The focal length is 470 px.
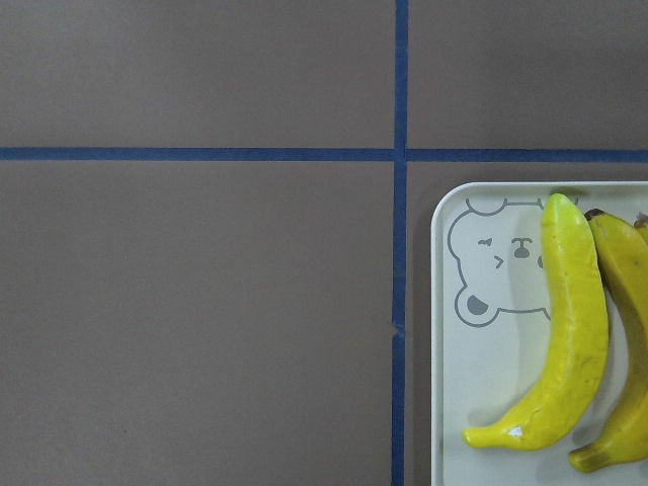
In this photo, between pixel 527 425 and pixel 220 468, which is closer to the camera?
pixel 527 425

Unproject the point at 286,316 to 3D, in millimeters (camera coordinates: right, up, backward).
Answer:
(-30, -55, -367)

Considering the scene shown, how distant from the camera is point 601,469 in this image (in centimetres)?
36.8

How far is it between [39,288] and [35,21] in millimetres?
207

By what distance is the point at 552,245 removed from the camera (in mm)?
339

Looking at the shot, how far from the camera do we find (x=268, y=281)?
14.41 inches

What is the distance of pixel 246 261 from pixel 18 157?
0.642ft

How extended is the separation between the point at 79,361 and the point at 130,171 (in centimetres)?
15.5

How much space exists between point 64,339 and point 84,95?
0.627 ft

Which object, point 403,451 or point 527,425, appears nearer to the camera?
point 527,425

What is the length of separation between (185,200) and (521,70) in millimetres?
276

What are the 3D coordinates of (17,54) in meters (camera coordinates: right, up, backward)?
(-0.238, 0.149, -0.363)

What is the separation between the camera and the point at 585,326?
334 mm

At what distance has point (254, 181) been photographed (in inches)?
14.33

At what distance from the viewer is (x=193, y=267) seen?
36.6 cm

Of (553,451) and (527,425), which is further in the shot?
(553,451)

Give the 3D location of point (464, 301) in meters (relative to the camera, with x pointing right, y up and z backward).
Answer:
(0.108, -0.043, -0.364)

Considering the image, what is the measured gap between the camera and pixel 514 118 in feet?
1.18

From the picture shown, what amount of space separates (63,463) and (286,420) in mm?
180

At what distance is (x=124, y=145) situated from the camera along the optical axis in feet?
1.20

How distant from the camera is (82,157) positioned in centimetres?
36.5
